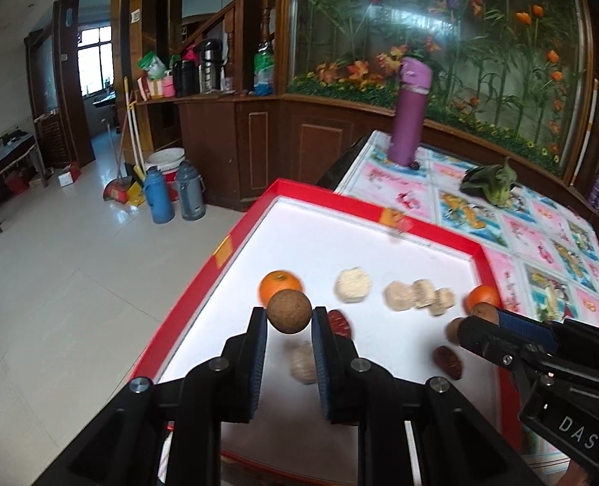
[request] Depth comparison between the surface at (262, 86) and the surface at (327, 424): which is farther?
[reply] The surface at (262, 86)
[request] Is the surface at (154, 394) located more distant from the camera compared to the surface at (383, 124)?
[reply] No
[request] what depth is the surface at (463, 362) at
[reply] Approx. 6.4 in
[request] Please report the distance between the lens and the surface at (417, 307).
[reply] Approx. 8.0 in
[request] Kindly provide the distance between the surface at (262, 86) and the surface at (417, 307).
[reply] Approx. 53.0 in
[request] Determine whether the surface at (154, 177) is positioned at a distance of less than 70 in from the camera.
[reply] Yes
